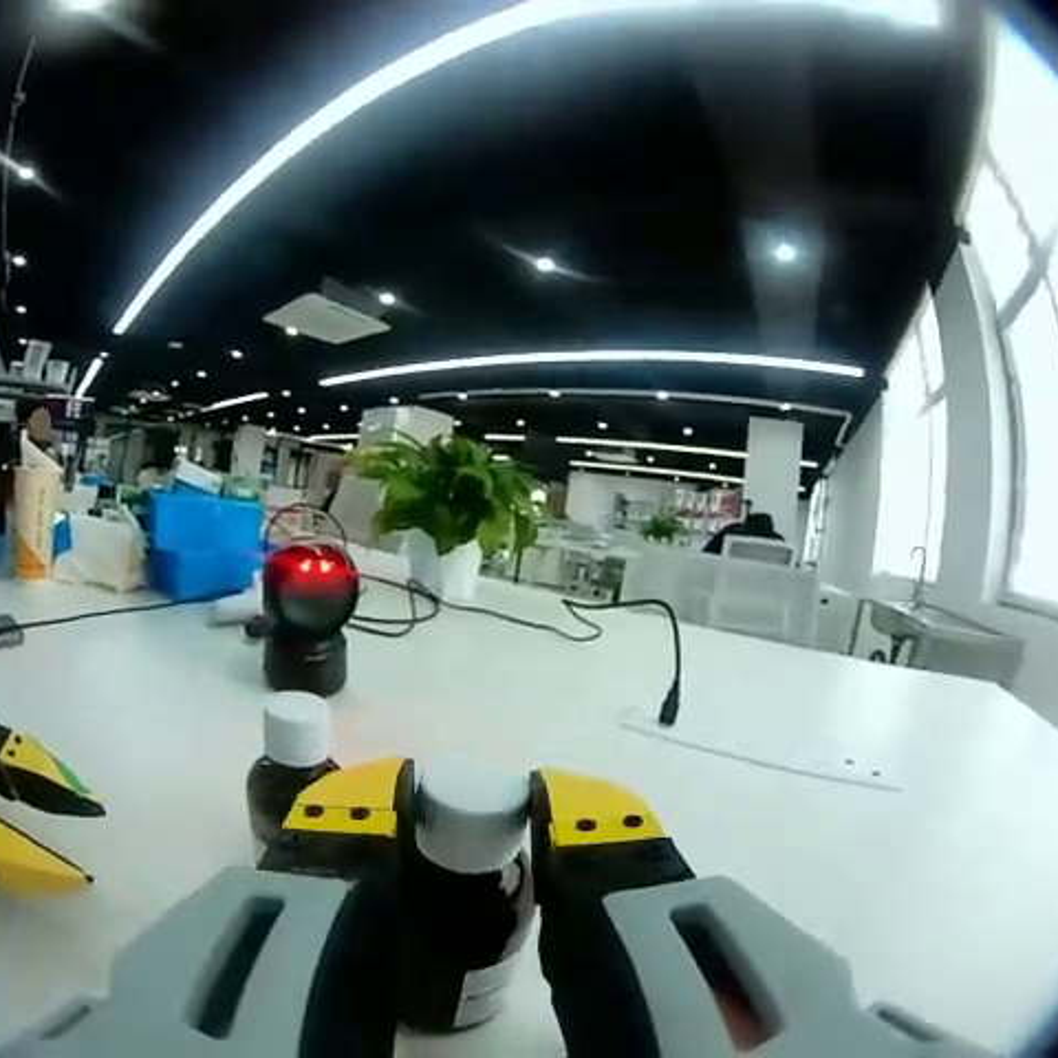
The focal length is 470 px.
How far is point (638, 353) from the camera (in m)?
3.816
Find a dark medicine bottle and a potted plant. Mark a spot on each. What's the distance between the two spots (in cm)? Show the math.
Dark medicine bottle: pixel (470, 904), depth: about 9.3 cm
Potted plant: pixel (459, 505), depth: about 81.4 cm
Offset in the image plane: about 16.4 cm
Depth offset = 81.4 - 9.3 = 72.1 cm
Straight-line distance = sqrt(offset in the image plane^2 + depth offset^2) = sqrt(16.4^2 + 72.1^2) = 73.9 cm
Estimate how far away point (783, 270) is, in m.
2.261
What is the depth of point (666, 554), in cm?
111.2
